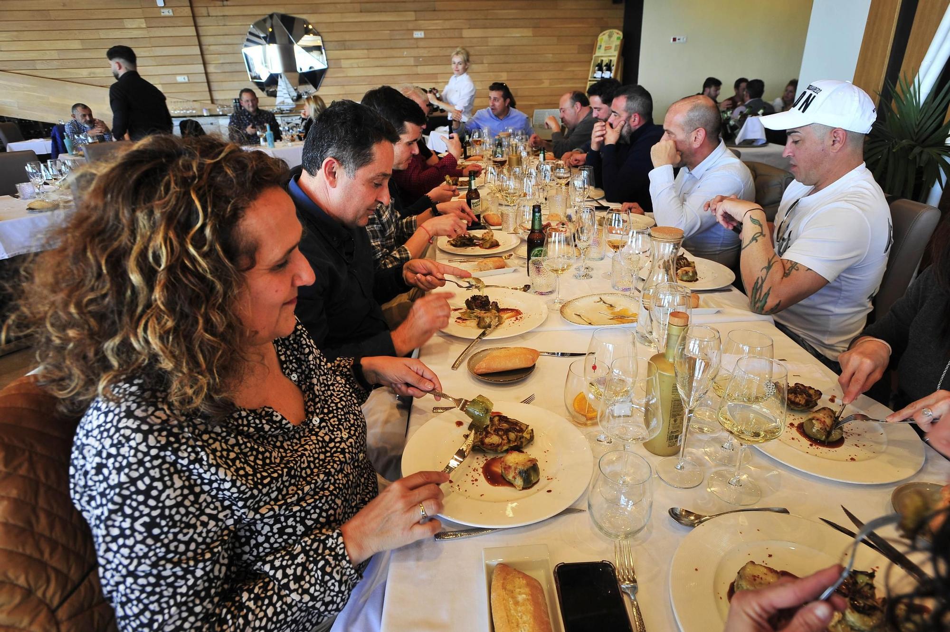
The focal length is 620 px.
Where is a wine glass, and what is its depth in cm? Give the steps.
Location: (690, 394)
Opposite edges: (677, 485), (702, 327)
Span in the image = sqrt((702 - 677)^2 + (485 - 327)^2) = 160 px
Physical span ≈ 24.5 cm
Depth = focal length * physical span / span in the image = 620 * 24.5 / 160 = 94.9 cm
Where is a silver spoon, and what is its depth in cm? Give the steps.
Location: (702, 517)
Opposite edges: (670, 517), (787, 510)
Span in the image = sqrt((787 - 670)^2 + (517 - 510)^2) = 117 px
Physical span ≈ 16.8 cm
Depth = focal length * physical span / span in the image = 620 * 16.8 / 117 = 89.0 cm
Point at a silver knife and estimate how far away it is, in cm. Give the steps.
Location: (490, 530)
Opposite edges: (435, 537), (585, 511)
Span in the image = sqrt((585 - 435)^2 + (537 - 511)^2) = 152 px
Physical span ≈ 22.0 cm
Depth = focal length * physical span / span in the image = 620 * 22.0 / 152 = 89.7 cm
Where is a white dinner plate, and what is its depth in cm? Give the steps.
Location: (504, 500)
Opposite edges: (402, 464), (590, 472)
Span in the image = sqrt((590 - 402)^2 + (472 - 464)^2) = 188 px
Physical span ≈ 30.3 cm
Depth = focal length * physical span / span in the image = 620 * 30.3 / 188 = 99.9 cm
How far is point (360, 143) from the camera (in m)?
1.623
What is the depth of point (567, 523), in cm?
91.0
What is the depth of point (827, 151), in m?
1.690
